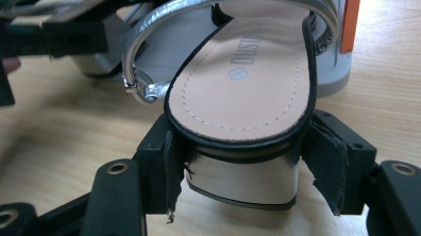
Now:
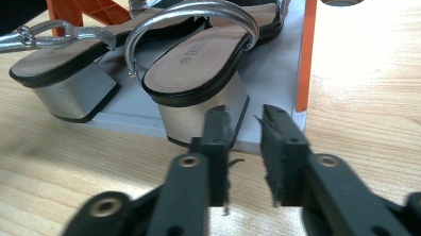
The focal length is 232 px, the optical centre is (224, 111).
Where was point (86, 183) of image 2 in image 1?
[125, 131]
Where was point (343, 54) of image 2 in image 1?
[385, 0]
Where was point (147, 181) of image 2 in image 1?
hidden
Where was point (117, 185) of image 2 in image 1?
hidden
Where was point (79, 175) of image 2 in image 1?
[116, 125]
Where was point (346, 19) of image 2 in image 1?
out of view
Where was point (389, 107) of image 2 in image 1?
out of view
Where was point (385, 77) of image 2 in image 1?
out of view
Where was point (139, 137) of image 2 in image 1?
hidden
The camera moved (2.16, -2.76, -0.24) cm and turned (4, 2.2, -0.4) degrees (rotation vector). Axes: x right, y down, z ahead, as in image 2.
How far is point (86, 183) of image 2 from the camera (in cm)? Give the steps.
Match in image 1: (125, 131)
Lens distortion: small
Without the rotation = (125, 131) rotated by (-4, -2.2, 0.4) degrees = (113, 147)
Parallax in y = 147 - 183 = -36 px
Pixels from centre = 147 - 111 = 36 px
Depth = (focal length * move down - pixels from centre * move ahead) / parallax = (232 * (-2.76) - 36 * (-0.24)) / (-36) = (-640.32 - (-8.64)) / (-36) = -631.68 / (-36) = 17.5 cm
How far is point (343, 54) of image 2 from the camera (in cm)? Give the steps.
Match in image 1: (385, 0)
Lens distortion: small
Without the rotation = (385, 0) rotated by (-4, -2.2, 0.4) degrees = (368, 23)
Parallax in y = 23 - 54 = -31 px
Pixels from centre = 23 - 111 = -88 px
Depth = (focal length * move down - pixels from centre * move ahead) / parallax = (232 * (-2.76) - (-88) * (-0.24)) / (-31) = (-640.32 - 21.12) / (-31) = -661.44 / (-31) = 21.3 cm
